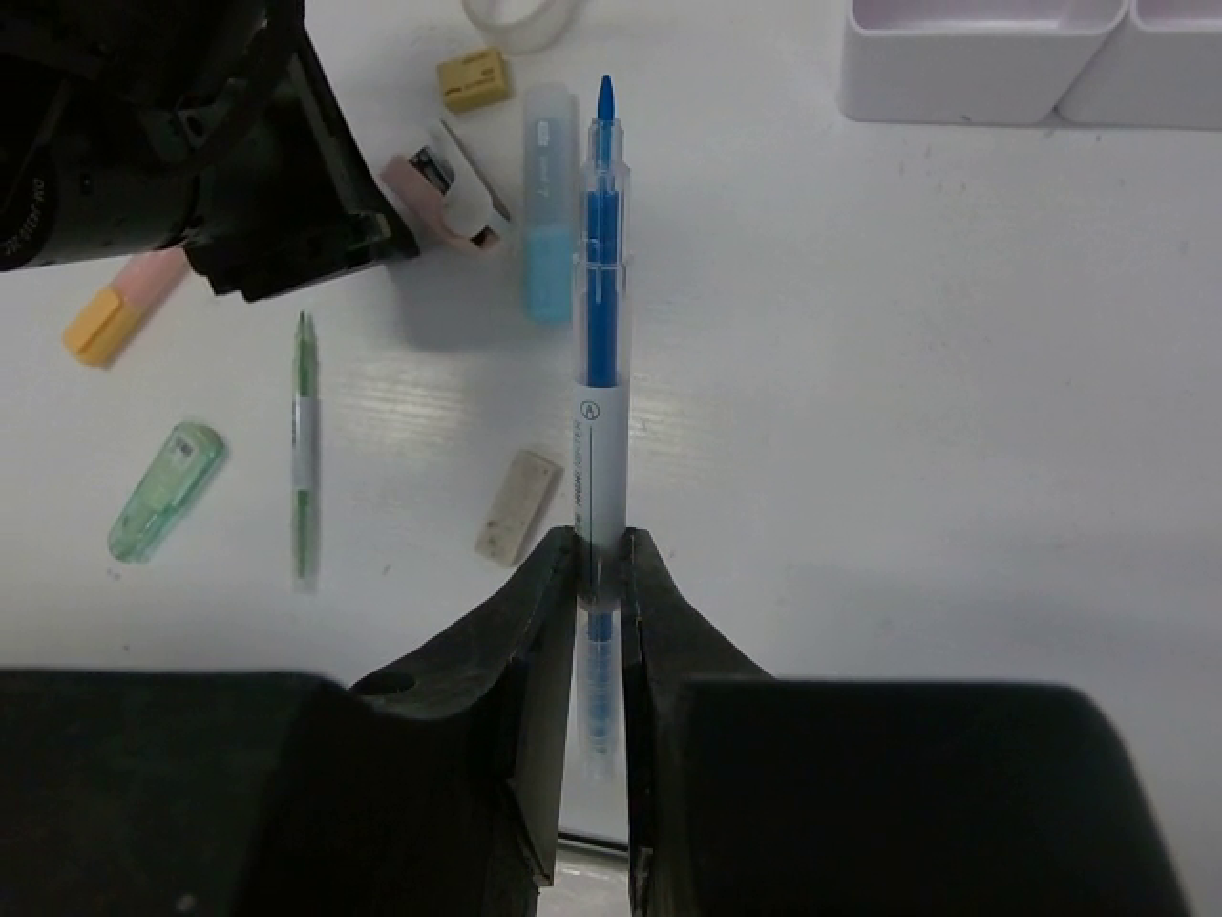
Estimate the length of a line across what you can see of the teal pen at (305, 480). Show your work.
Real size ≈ 14.3 cm
Endpoints: (305, 314), (305, 589)
Size in the image = 589 - 314 = 275 px
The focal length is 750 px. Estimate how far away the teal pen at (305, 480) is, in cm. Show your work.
Depth = focal length × real size / size in the image = 750 × 14.3 / 275 = 39.0 cm
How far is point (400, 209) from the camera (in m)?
0.384
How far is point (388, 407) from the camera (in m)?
0.381
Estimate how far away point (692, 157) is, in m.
0.358
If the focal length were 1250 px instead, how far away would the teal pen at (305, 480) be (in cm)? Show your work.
Depth = focal length × real size / size in the image = 1250 × 14.3 / 275 = 65.0 cm
